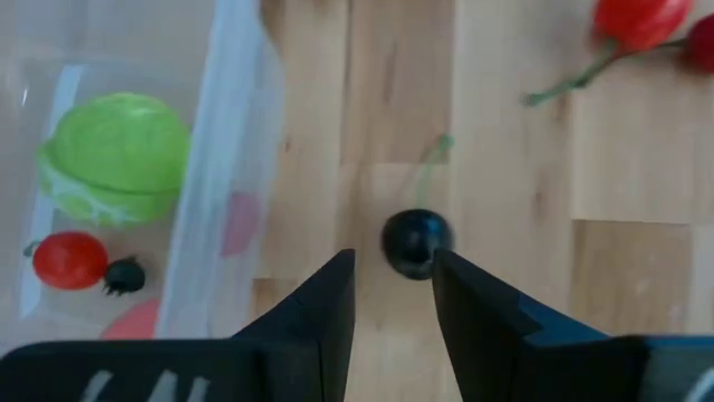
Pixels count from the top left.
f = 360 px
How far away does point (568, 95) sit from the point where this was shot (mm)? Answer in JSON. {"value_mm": 132}
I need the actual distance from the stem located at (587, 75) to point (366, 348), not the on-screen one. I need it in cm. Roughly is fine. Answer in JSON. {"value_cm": 13}
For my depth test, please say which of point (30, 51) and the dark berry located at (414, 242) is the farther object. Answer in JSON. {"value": "point (30, 51)"}
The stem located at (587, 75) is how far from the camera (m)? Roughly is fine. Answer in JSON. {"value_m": 0.13}
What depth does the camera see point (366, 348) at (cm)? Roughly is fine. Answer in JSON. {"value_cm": 14}
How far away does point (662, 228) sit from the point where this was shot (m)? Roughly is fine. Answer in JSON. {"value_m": 0.12}
